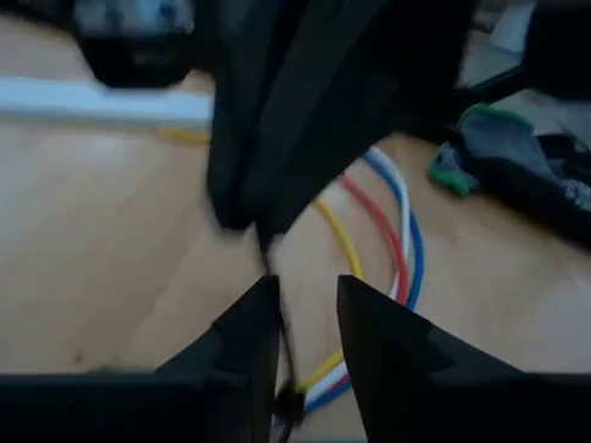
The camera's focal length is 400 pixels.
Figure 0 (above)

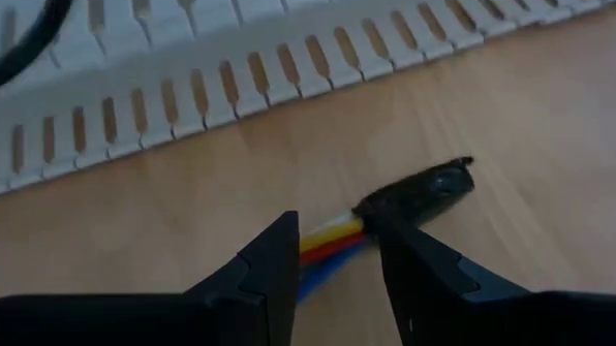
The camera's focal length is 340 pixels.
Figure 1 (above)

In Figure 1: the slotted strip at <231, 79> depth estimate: 15.0 centimeters
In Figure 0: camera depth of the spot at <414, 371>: 6.3 centimeters
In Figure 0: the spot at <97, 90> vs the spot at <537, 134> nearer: The spot at <97, 90>
